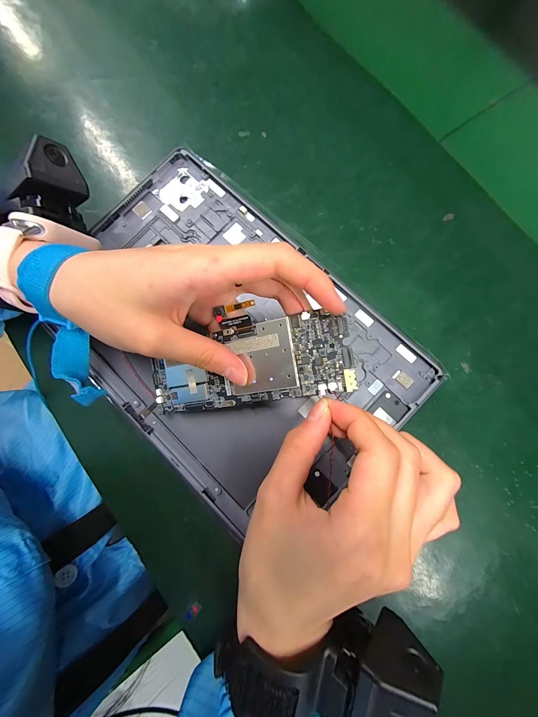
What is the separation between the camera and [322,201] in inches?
9.28

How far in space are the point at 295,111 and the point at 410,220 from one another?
14.6cm

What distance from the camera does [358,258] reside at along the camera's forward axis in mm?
228

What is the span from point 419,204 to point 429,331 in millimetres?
108

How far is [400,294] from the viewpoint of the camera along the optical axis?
22.3cm

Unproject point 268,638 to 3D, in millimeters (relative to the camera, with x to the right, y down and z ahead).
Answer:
(0, 128, 125)

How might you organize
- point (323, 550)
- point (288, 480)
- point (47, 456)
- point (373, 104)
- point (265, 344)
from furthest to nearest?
point (47, 456), point (373, 104), point (265, 344), point (288, 480), point (323, 550)

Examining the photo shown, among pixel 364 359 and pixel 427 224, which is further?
pixel 427 224

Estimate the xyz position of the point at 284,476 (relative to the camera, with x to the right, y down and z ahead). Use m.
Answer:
(0.007, 0.056, 0.128)

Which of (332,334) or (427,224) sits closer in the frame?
(332,334)

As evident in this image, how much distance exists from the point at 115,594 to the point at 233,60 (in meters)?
0.542

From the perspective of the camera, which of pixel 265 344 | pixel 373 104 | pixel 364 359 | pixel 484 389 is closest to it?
pixel 265 344

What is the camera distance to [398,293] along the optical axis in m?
0.223

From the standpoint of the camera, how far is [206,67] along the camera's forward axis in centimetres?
25.9

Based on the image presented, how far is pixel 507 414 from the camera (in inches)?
8.01

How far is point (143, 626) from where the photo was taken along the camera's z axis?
0.983 ft

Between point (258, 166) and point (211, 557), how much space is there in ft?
1.044

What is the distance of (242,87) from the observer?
0.255 m

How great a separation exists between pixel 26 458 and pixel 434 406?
0.403 m

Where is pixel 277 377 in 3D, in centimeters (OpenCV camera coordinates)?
(0.5, 1.1, 15.1)

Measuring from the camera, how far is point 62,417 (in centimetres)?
21.7

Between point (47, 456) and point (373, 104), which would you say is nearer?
point (373, 104)

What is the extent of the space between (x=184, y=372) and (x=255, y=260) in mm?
86
